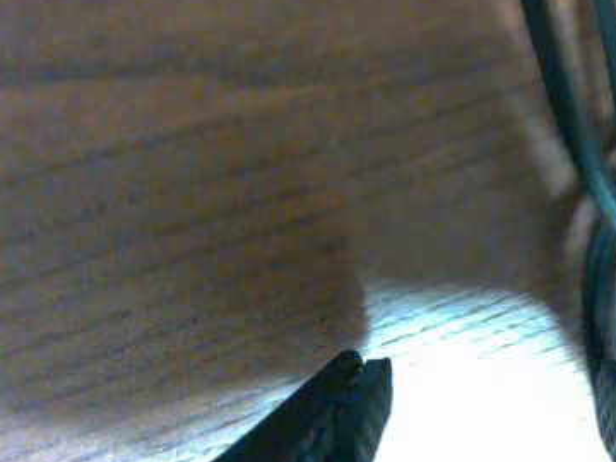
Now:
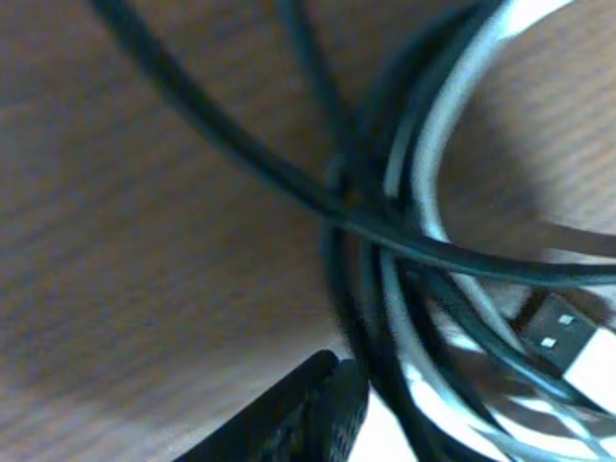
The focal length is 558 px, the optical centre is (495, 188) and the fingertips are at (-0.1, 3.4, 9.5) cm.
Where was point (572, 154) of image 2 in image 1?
out of view
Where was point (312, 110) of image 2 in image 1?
[553, 147]
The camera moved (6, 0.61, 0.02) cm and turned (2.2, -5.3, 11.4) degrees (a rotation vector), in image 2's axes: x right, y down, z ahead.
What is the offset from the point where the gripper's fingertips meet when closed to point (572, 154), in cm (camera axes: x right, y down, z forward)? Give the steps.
Same point in image 1: out of view, so can't triangulate
Estimated depth ≈ 12.1 cm
Right of the camera = (x − centre x) × depth / focal length = (572 − 495) × 12.1 / 558 = 1.7 cm
Down from the camera = (y − centre y) × depth / focal length = (154 − 188) × 12.1 / 558 = -0.7 cm
From the fingertips = (right, down, depth) − fingertips = (1.7, -0.7, 12.1) − (-0.1, 3.4, 9.5) = (1.8, -4.1, 2.6) cm
Between the fingers? no
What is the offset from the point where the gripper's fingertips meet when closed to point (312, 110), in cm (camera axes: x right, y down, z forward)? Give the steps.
Same point in image 1: (553, 147)
Lens distortion: small
With the camera's turn undone = (553, 147) rotated by (-2.2, 5.3, -11.4) degrees = (598, 152)
Shift in x = 598 − 312 = 286 px
Pixels from centre = 598 − 495 = 103 px
Depth = (focal length × move right − pixels from centre × move ahead) / shift = (558 × 6 − 103 × 0.02) / 286 = (3348 − 2.06) / 286 = 3345.94 / 286 = 11.7 cm
Right of the camera = (x − centre x) × depth / focal length = (312 − 495) × 11.7 / 558 = -3.8 cm
Down from the camera = (y − centre y) × depth / focal length = (110 − 188) × 11.7 / 558 = -1.6 cm
From the fingertips = (right, down, depth) − fingertips = (-3.8, -1.6, 11.7) − (-0.1, 3.4, 9.5) = (-3.7, -5.0, 2.2) cm
Between the fingers? no
